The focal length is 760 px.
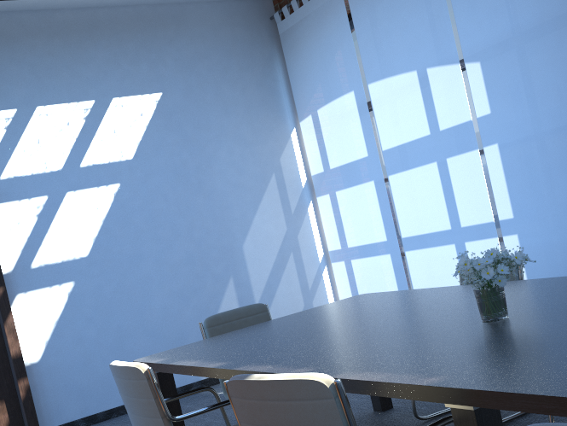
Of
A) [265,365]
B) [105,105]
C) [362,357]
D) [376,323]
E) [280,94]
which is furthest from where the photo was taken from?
[280,94]

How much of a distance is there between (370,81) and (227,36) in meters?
1.85

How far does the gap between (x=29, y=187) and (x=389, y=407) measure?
397cm

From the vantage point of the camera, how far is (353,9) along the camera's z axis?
7.51 m

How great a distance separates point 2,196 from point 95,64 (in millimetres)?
1641

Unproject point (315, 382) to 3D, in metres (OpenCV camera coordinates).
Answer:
(0.09, 0.50, 2.20)

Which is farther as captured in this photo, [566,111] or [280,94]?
[280,94]

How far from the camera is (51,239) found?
7.10m

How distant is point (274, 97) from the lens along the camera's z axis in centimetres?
861

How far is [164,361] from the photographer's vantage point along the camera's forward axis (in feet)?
13.6

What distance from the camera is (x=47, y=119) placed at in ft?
23.8

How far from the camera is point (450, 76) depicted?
6592mm

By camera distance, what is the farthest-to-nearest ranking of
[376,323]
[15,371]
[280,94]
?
[280,94]
[15,371]
[376,323]

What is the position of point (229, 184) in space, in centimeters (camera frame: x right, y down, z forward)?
(-58, -30, 815)

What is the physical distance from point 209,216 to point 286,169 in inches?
44.1

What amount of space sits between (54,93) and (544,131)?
4.46 metres

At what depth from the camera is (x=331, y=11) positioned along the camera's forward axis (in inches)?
307

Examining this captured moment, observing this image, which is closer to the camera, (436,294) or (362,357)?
(362,357)

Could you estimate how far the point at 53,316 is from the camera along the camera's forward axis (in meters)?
6.99

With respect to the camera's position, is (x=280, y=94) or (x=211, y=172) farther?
(x=280, y=94)

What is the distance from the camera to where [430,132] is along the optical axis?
22.7ft

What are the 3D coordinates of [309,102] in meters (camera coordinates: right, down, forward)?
(0.28, -1.19, 8.39)

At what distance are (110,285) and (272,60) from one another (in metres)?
3.18
